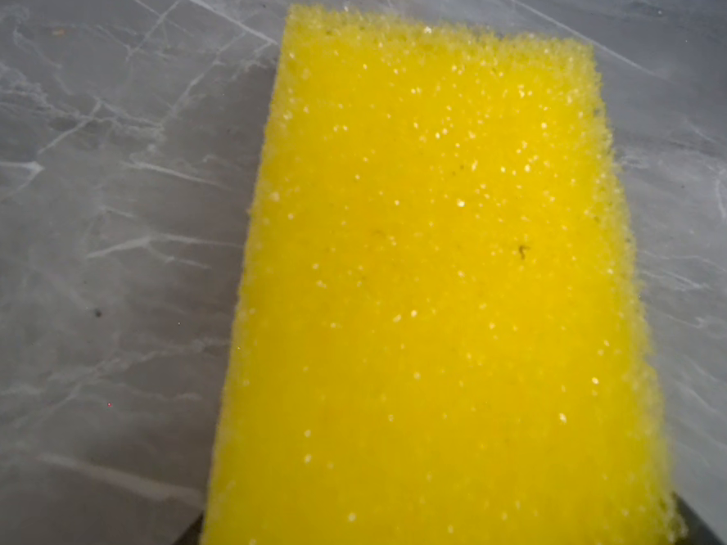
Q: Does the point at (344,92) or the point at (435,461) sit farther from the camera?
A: The point at (344,92).
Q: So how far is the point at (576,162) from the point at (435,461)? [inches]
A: 2.3 in.
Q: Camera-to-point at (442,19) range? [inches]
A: 6.9 in.
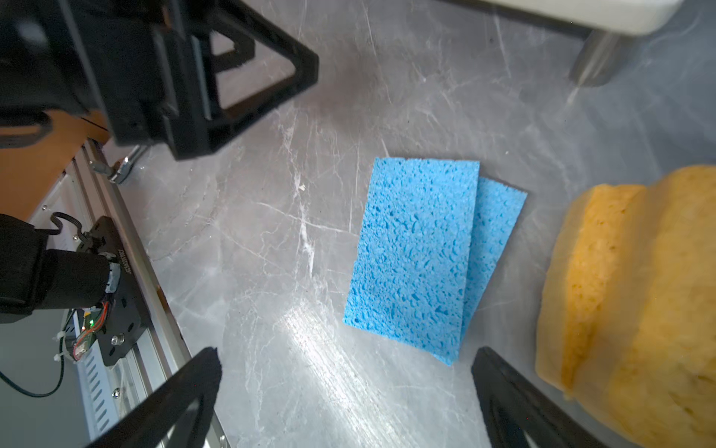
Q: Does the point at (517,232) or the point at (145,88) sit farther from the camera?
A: The point at (517,232).
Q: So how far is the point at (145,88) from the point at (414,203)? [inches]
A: 6.2 in.
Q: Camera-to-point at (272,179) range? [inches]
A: 10.9 in.
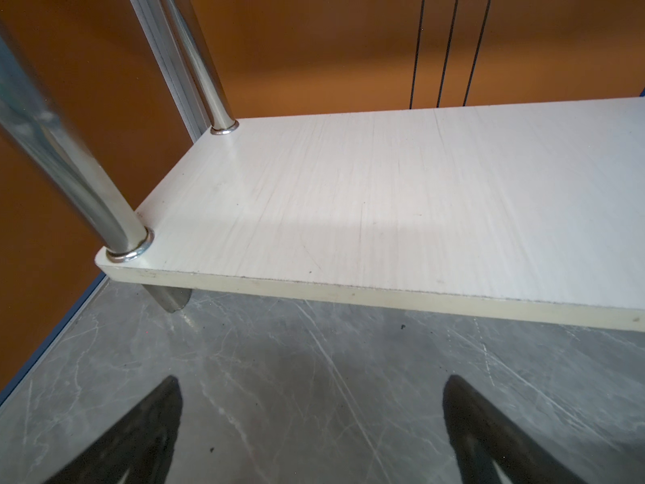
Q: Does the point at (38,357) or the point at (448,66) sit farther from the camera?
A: The point at (448,66).
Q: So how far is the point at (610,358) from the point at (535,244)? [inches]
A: 3.5 in.
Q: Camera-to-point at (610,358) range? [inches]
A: 6.6 in.
